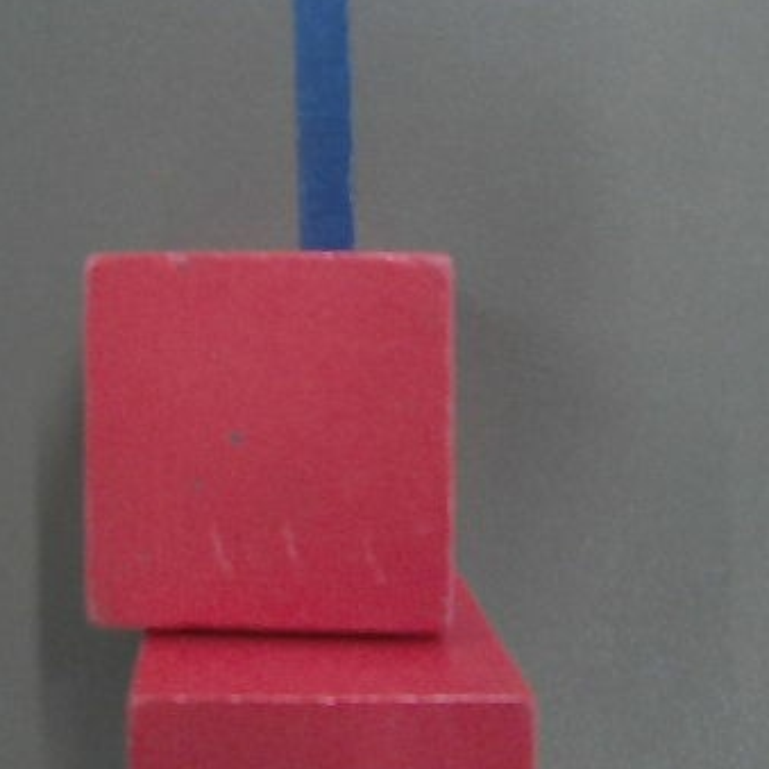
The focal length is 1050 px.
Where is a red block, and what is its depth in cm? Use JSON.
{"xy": [327, 733], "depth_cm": 12.4}
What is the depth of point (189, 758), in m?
0.12
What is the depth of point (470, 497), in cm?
18.9
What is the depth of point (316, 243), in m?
0.19
